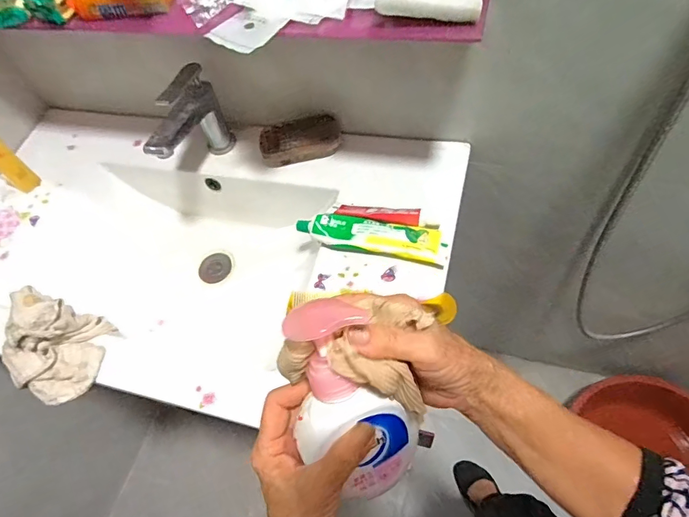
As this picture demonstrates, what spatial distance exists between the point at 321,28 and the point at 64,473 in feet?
3.98

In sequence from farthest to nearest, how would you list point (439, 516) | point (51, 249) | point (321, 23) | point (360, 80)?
point (439, 516) > point (51, 249) > point (360, 80) > point (321, 23)

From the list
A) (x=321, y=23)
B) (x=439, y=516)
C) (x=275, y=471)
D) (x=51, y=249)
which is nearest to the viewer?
(x=275, y=471)

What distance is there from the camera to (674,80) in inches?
19.20

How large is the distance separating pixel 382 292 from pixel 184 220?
0.45 meters

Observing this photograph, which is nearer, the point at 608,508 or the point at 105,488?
the point at 608,508

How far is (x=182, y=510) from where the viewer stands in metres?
1.18

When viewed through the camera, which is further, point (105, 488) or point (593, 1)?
point (105, 488)

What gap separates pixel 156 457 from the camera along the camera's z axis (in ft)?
4.01

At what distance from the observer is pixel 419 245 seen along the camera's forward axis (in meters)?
0.55

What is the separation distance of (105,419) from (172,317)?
0.71m

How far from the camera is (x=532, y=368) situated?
4.102ft

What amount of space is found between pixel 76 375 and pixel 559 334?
1010 mm

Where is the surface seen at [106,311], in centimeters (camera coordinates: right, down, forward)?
(-40.4, 9.1, 71.5)

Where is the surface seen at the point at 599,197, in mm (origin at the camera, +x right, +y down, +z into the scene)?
(396, -93, 680)

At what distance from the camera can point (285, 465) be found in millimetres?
285

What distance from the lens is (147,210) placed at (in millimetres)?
785

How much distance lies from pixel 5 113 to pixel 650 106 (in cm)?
101.9

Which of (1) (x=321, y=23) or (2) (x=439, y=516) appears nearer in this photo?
(1) (x=321, y=23)

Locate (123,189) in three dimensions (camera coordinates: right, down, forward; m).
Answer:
(-0.397, -0.122, 0.772)

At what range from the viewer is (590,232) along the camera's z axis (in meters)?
0.75

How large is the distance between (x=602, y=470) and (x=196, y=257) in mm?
679

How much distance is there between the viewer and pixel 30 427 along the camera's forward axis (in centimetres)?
101.1
